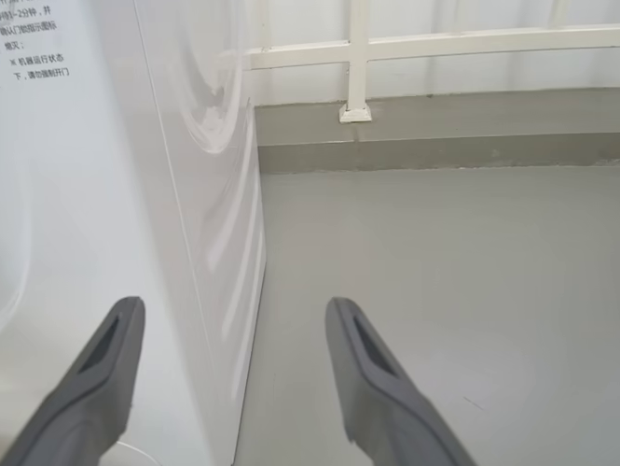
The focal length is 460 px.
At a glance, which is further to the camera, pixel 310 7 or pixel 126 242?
pixel 310 7

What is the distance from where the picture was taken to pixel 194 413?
1.189 feet

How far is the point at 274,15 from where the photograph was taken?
1.133 m

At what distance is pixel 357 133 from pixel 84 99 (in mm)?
962

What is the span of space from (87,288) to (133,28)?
162mm

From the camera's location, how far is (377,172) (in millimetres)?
1132

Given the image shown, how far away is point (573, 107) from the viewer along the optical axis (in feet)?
3.916

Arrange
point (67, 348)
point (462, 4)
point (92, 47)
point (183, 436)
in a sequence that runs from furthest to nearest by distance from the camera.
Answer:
point (462, 4) > point (183, 436) > point (67, 348) > point (92, 47)

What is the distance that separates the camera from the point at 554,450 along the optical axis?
1.810 ft

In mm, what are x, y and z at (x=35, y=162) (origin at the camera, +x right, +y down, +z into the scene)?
(-150, -40, 232)

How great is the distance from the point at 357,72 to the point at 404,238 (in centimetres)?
46.5

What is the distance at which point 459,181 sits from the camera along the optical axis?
1.076m

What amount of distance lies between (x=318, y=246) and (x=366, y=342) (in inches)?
31.27

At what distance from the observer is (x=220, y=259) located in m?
0.446

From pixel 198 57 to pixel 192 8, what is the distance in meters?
0.034

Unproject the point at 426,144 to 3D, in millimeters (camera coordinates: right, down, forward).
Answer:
(247, -192, 1100)

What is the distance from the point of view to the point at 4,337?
1.027ft

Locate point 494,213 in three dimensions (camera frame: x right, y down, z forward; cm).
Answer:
(34.5, -3.4, 96.8)

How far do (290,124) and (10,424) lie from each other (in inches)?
37.79

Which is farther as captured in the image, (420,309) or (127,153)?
(420,309)

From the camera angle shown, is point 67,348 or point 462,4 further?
point 462,4

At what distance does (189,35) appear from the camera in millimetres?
341

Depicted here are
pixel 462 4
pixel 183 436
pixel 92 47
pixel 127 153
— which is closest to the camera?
pixel 92 47
